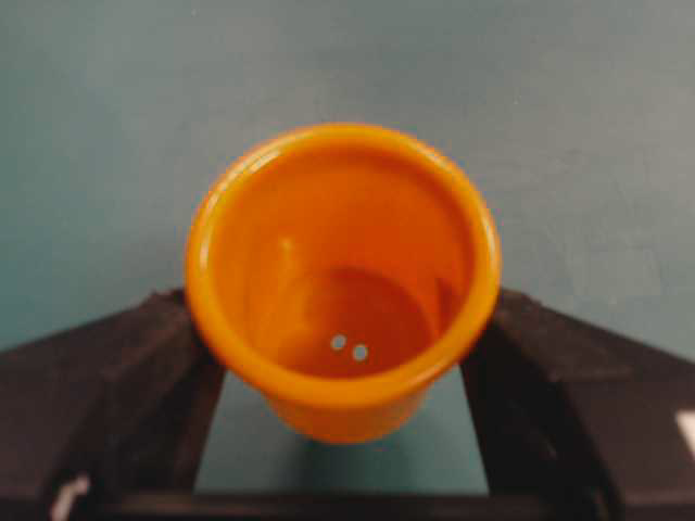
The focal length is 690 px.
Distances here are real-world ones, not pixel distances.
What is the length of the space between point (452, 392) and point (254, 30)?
12.5cm

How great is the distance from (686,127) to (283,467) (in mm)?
143

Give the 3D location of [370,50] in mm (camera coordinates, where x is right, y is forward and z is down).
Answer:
(11, 208, -62)

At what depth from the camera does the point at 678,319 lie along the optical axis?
0.172 meters

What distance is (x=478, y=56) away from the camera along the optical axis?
0.205 metres

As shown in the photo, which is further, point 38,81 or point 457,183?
point 38,81

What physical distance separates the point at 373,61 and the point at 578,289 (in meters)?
0.089

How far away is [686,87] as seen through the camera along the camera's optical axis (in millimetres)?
197

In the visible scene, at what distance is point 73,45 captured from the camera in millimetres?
219

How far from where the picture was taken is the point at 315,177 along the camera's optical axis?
133 mm

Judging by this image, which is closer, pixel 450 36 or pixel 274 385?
pixel 274 385

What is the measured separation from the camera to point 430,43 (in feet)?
0.681

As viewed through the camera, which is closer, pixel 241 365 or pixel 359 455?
pixel 241 365

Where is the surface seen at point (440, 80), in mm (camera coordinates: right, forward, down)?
(31, 203, -51)

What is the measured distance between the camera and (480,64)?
204 mm

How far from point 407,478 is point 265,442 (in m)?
0.036

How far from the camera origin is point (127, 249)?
0.634 feet
